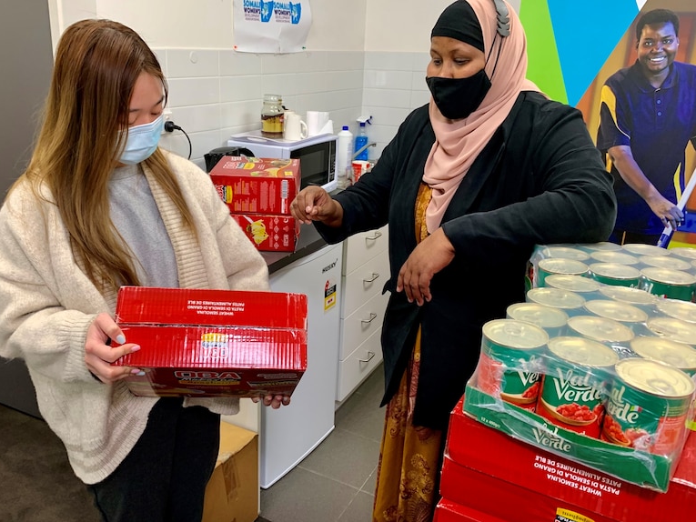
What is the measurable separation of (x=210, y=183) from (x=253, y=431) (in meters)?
0.97

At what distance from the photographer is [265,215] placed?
1.91m

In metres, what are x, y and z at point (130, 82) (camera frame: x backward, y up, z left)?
(-1.09, 0.34, 0.41)

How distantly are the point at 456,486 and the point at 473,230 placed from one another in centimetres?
49

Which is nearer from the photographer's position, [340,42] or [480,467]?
[480,467]

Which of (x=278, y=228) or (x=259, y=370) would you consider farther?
(x=278, y=228)

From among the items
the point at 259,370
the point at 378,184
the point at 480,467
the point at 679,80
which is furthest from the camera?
the point at 679,80

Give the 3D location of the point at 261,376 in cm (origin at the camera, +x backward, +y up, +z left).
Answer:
(-100, -20, 15)

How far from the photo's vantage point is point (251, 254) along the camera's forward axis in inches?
53.6

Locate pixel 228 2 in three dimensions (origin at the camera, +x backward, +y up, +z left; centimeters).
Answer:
(-234, 104, 48)

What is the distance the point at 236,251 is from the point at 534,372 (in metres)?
0.79

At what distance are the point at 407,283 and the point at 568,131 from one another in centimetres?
46

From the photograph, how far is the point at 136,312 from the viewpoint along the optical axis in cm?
101

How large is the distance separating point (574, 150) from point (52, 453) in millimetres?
2205

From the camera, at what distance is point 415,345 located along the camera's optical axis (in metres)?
1.43

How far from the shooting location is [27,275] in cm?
104

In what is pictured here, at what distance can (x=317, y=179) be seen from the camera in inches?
103

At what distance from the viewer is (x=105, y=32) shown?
1.07m

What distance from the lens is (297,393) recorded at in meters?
2.20

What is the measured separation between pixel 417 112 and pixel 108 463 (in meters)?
1.10

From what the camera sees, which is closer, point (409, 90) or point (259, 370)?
point (259, 370)

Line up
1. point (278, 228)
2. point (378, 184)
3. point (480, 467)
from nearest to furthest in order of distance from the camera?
1. point (480, 467)
2. point (378, 184)
3. point (278, 228)

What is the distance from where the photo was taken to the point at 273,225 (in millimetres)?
1921
